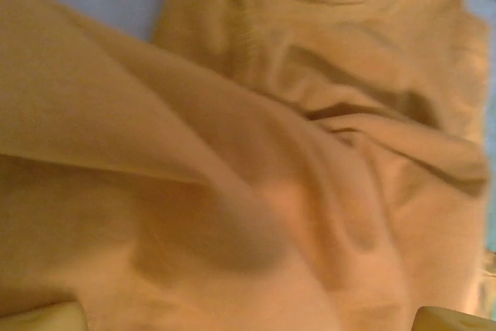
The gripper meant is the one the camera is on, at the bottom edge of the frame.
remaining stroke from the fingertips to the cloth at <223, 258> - 2.1 cm
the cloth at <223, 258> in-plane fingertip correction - left: 0.9 cm, up: 0.7 cm
